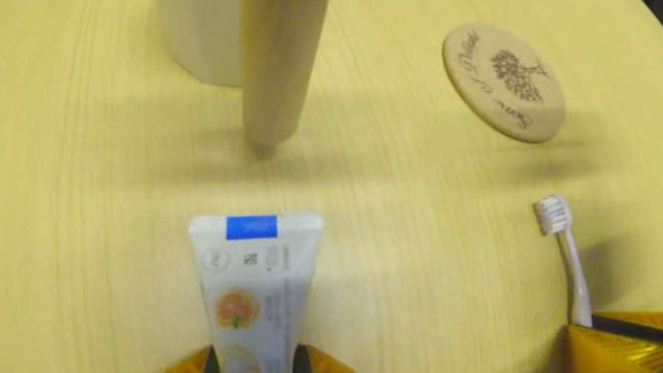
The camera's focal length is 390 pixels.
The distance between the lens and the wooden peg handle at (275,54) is 4.0 inches.
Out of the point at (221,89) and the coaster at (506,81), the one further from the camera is the coaster at (506,81).
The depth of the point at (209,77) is 6.7 inches.
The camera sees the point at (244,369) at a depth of 4.7 inches.
